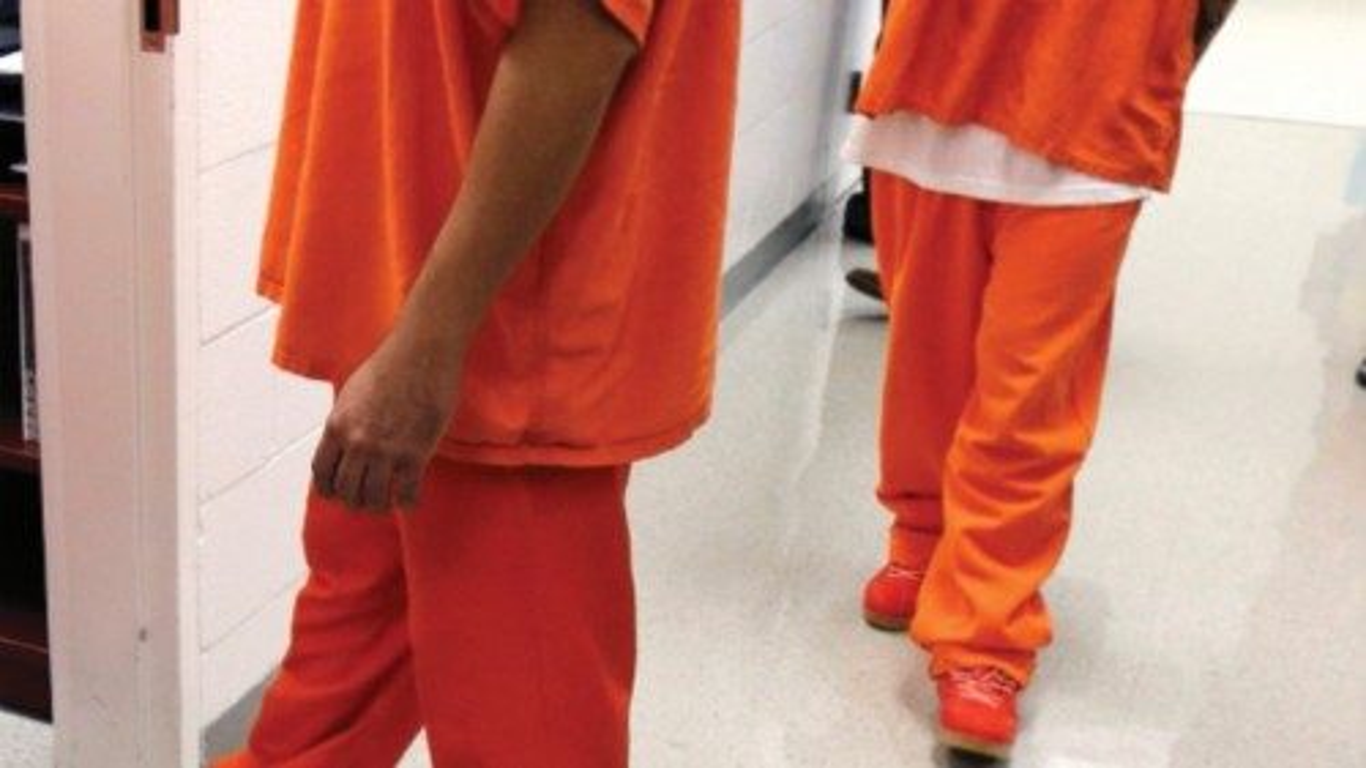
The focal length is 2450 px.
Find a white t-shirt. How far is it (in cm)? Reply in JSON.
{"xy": [973, 165], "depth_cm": 382.9}
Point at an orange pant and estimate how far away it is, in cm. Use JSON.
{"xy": [990, 405], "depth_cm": 388.2}
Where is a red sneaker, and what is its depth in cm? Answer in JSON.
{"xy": [979, 711], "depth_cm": 387.8}
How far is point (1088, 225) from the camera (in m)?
3.761
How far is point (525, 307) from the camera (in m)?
2.803
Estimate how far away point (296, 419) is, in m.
3.676
